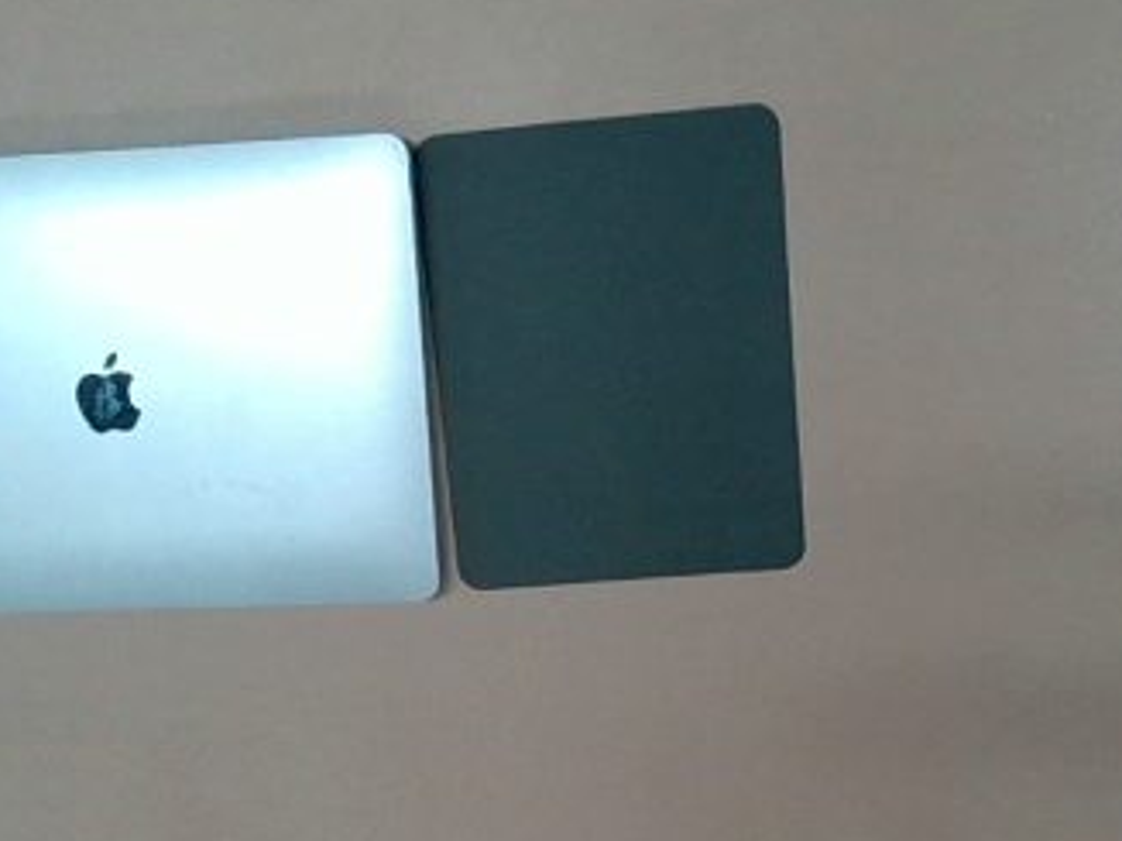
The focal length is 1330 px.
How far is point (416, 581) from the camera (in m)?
0.628
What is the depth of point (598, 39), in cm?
58.2
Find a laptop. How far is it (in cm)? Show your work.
Pixel: (101, 375)
Edges: (90, 152), (116, 607)
Apparent size = sqrt((116 - 90)**2 + (607 - 152)**2) = 456 px
Actual size ~ 21.1 cm
Depth = focal length * actual size / apparent size = 1330 * 21.1 / 456 = 61.5 cm
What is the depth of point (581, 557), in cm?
62.9
